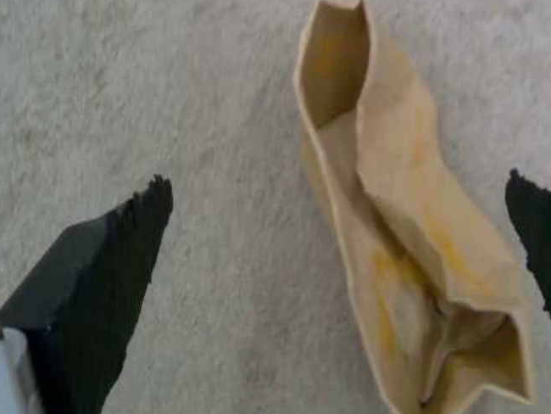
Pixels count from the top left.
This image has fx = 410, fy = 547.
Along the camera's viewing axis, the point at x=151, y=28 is 28.3 centimetres out.
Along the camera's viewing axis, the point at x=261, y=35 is 28.3 centimetres out.
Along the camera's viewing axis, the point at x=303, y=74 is 20.6 centimetres out.
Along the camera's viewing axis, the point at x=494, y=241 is 24.3 centimetres out.
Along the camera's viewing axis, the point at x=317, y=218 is 25.2 centimetres out.
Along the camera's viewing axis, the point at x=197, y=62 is 27.7 centimetres out.
